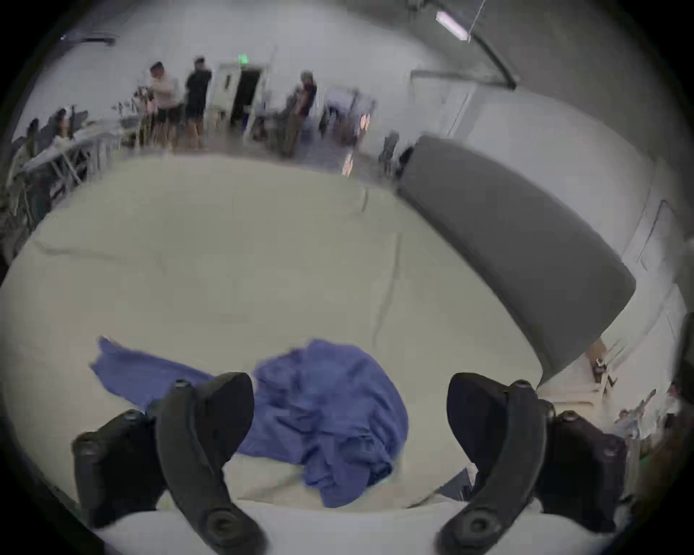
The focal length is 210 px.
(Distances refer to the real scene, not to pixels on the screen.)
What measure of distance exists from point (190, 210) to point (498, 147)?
25.921 ft

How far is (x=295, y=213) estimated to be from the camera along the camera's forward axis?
2.120ft

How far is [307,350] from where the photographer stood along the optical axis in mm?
298

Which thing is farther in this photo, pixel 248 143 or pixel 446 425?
pixel 248 143

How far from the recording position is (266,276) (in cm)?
40.6

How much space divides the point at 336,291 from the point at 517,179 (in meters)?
0.908

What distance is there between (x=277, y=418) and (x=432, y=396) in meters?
0.275

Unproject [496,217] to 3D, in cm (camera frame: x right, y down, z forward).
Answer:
(67.3, -27.6, 74.9)

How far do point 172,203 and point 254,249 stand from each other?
370 millimetres

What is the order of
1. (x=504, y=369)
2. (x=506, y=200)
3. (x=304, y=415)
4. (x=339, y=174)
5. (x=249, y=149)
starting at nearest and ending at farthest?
(x=304, y=415)
(x=504, y=369)
(x=506, y=200)
(x=339, y=174)
(x=249, y=149)

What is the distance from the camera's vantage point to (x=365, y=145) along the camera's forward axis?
21.016 feet

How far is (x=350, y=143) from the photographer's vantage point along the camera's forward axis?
626.0cm

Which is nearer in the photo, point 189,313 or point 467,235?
point 189,313

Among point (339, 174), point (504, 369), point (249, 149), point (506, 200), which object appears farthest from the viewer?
point (249, 149)

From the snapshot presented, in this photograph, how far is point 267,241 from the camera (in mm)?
489

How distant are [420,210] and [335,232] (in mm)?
786

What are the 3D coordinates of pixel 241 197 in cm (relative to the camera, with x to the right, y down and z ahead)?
(-36.2, -27.4, 60.9)

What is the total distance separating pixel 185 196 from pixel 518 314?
4.357 ft

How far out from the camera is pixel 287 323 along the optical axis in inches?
13.58

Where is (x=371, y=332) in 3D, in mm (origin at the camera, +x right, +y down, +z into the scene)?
(46, 108, 394)

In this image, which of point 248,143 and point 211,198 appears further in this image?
point 248,143

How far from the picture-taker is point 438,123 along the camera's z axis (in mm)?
5894

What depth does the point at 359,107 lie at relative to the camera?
17.391 ft
